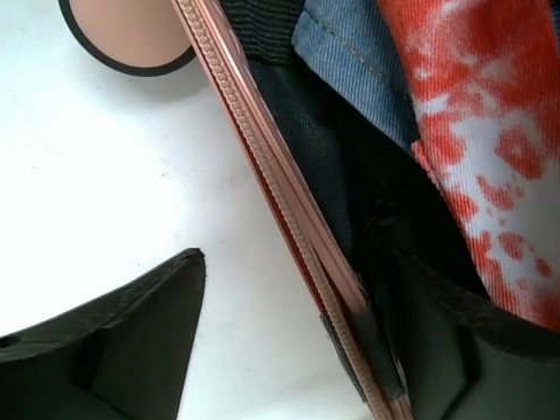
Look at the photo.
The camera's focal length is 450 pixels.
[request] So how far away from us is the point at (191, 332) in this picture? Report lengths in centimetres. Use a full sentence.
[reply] The distance from the camera to the point at (191, 332) is 13.7 centimetres.
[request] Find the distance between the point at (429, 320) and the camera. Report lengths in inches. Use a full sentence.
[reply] The camera sees the point at (429, 320) at a depth of 3.7 inches.
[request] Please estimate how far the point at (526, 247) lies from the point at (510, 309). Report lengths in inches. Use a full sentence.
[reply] The vector from the point at (526, 247) to the point at (510, 309) has a length of 0.7 inches.
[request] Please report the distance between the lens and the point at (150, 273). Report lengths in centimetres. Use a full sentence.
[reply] From where the picture was taken, the point at (150, 273) is about 12.2 centimetres away.
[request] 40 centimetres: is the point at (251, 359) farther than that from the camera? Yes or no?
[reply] No.
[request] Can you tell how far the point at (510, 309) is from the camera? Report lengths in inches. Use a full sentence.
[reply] From the viewpoint of this photo, the point at (510, 309) is 4.8 inches away.
